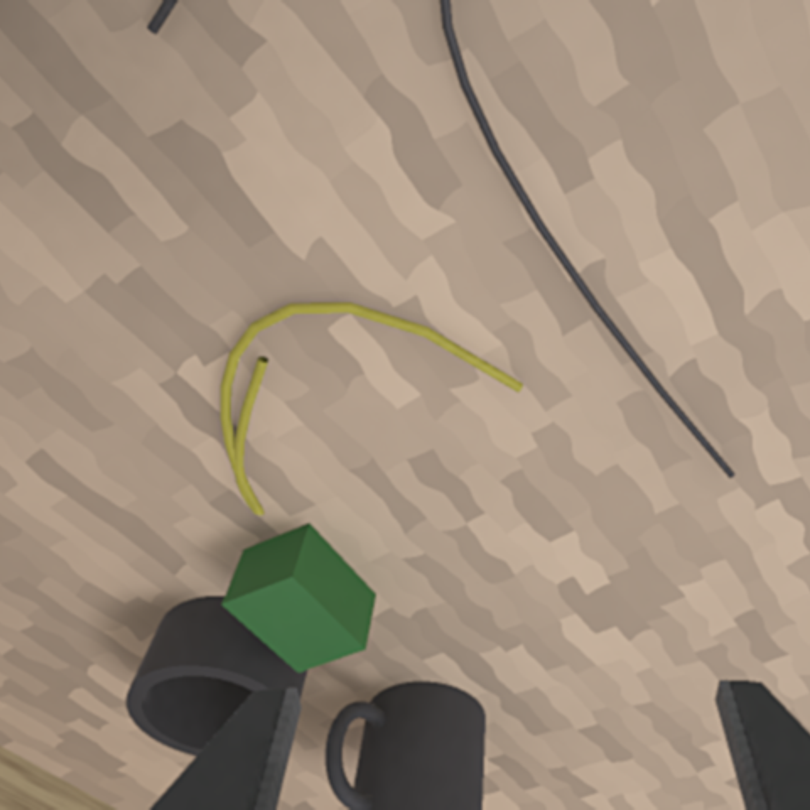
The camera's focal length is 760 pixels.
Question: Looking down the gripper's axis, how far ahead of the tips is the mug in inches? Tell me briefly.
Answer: 7.4 in along the approach axis.

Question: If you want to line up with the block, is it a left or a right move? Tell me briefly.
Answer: Left, as far as I can tell.

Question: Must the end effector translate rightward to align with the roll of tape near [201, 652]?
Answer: no

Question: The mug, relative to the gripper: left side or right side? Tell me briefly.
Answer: Looks like left.

